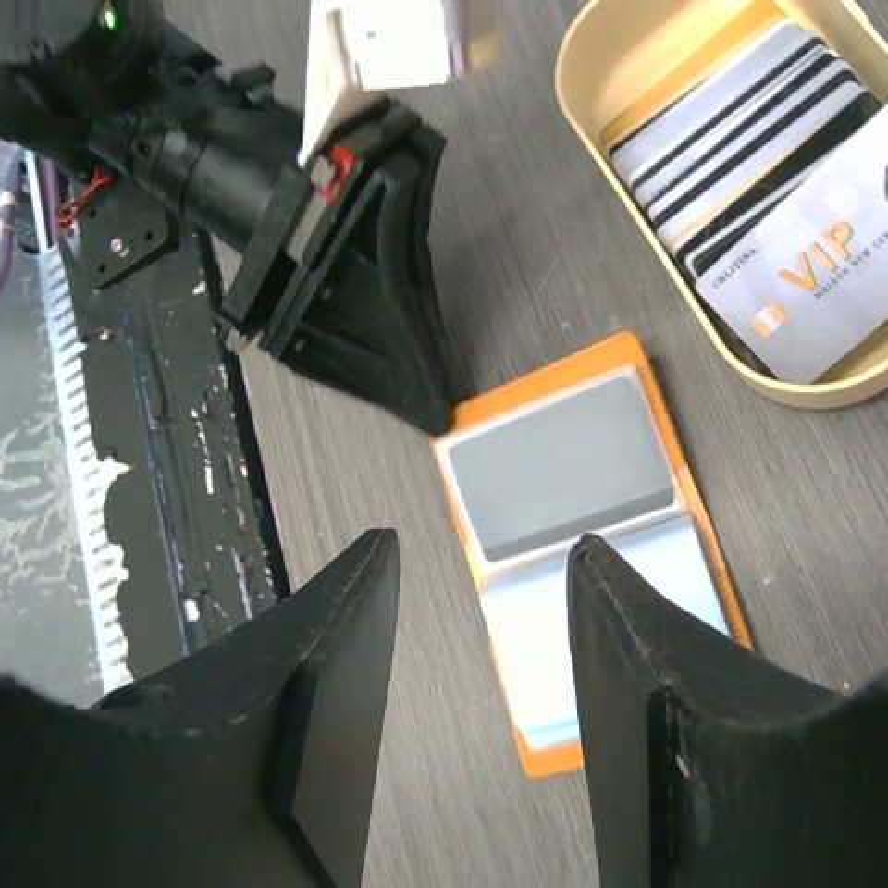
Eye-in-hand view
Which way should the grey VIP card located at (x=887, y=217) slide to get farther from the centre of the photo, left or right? Right.
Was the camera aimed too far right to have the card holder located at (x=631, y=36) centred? No.
